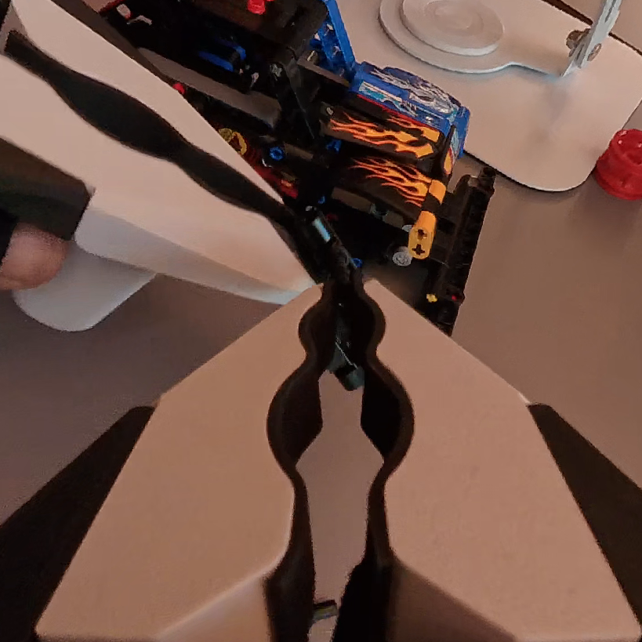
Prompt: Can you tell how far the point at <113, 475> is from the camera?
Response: 0.082 m

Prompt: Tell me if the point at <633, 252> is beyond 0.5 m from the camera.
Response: No

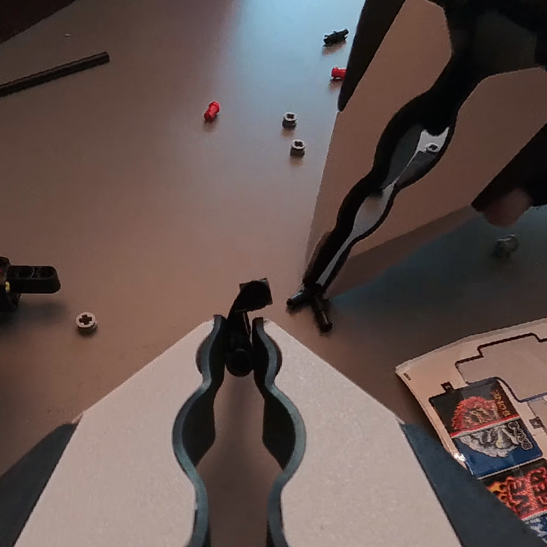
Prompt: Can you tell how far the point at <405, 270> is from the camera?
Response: 0.237 m

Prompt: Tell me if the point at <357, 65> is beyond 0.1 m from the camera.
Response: Yes

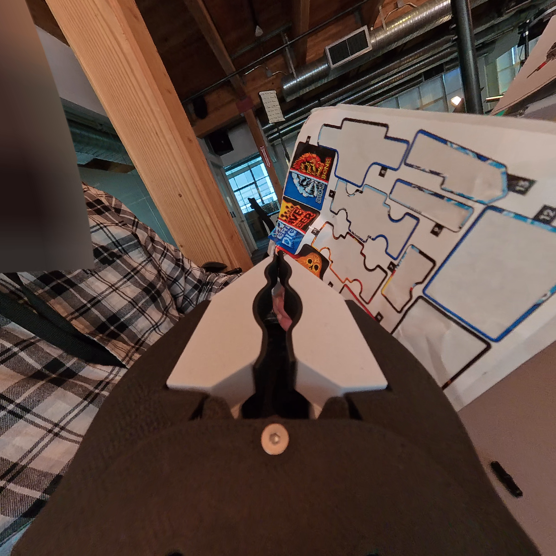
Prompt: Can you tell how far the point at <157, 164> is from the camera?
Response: 0.720 m

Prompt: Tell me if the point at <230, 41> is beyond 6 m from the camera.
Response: No

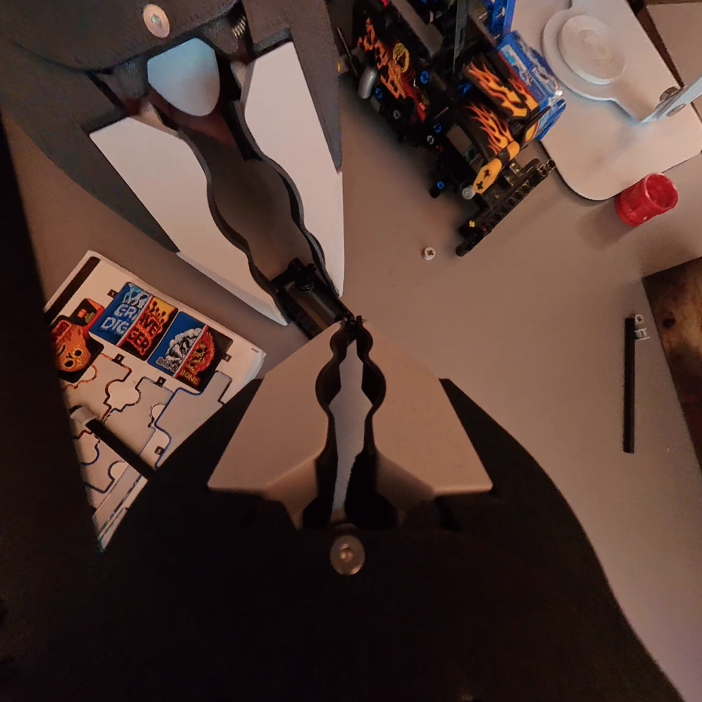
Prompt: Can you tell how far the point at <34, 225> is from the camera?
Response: 0.155 m

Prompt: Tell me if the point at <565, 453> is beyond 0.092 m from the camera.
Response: Yes

